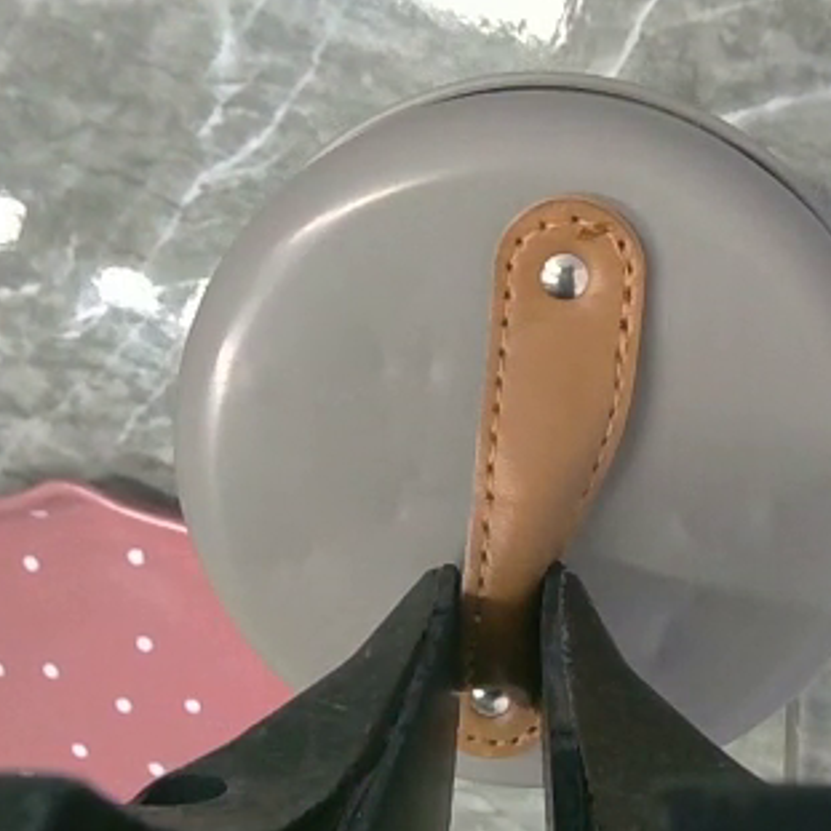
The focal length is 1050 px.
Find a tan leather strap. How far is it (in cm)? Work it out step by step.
Position in the image: (559, 388)
Edges: (476, 471), (598, 484)
Size in the image = √((598 − 476)² + (484 − 471)²) = 123 px
Actual size ≈ 1.6 cm
Depth = focal length × actual size / size in the image = 1050 × 1.6 / 123 = 13.7 cm
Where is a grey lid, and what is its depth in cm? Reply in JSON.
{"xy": [329, 362], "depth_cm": 14.1}
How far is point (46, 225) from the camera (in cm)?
35.9
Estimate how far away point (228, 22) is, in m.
0.327
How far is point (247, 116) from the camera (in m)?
0.335
